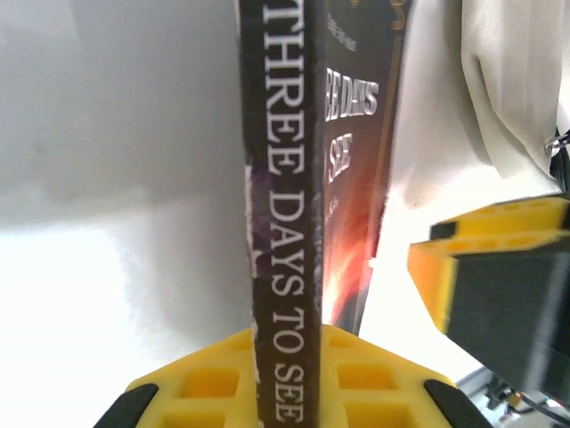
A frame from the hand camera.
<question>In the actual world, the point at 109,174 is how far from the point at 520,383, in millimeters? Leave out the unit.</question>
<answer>165</answer>
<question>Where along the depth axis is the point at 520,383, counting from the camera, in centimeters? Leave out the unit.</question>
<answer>12.8</answer>
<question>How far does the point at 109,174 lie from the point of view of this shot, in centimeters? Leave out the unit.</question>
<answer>11.6</answer>
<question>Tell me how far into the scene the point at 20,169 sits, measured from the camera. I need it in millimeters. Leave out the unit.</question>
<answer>103</answer>
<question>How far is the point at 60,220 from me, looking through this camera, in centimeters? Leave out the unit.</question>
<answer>11.3</answer>
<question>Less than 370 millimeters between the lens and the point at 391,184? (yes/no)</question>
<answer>Yes</answer>
